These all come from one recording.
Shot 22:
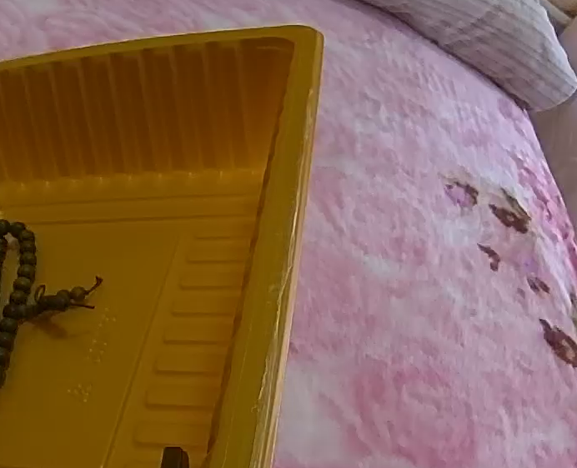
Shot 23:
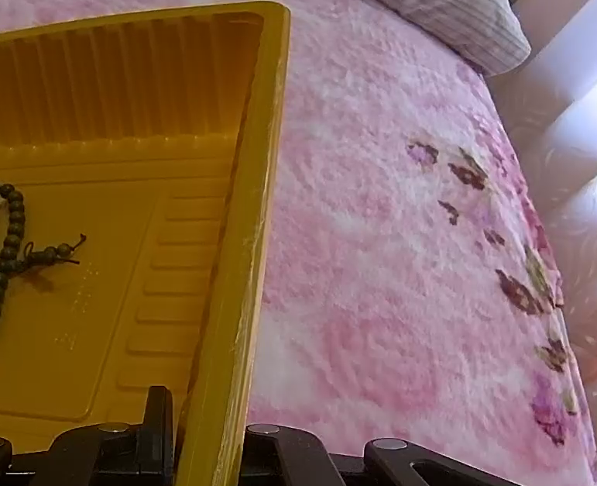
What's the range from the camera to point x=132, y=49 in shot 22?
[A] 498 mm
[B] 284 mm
B
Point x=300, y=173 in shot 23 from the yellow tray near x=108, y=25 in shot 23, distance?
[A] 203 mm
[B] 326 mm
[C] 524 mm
A
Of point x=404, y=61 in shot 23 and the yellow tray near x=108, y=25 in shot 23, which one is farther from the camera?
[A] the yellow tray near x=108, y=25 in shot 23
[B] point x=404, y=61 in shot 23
B
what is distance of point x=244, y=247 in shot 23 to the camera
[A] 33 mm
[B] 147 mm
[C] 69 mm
B
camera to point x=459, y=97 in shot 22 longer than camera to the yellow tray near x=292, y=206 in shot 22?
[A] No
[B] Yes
B
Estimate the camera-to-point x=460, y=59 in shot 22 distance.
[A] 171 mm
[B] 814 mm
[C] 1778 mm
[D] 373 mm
B
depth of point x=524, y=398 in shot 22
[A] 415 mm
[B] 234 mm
A
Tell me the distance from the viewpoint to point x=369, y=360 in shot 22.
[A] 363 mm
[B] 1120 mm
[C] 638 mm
A
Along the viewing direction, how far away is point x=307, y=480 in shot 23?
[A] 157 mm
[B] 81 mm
B
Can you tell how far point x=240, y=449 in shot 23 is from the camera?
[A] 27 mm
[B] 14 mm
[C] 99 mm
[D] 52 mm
C
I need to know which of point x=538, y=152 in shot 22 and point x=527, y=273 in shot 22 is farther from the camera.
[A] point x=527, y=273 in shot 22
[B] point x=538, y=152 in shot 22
B
